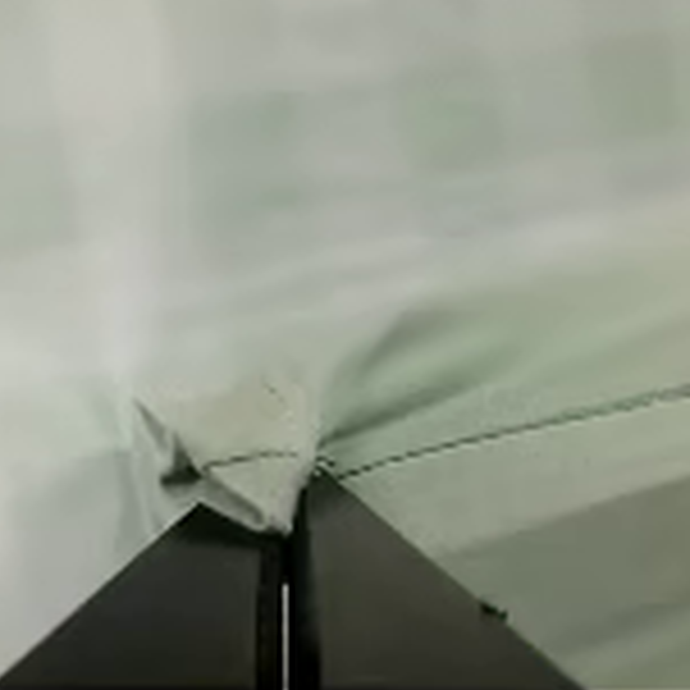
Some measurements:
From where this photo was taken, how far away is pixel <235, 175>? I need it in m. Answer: 0.352
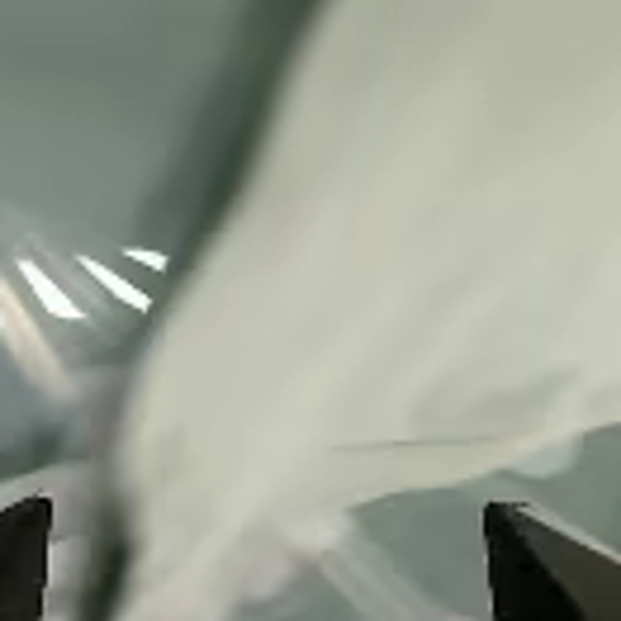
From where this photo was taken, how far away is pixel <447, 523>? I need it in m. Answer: 0.282
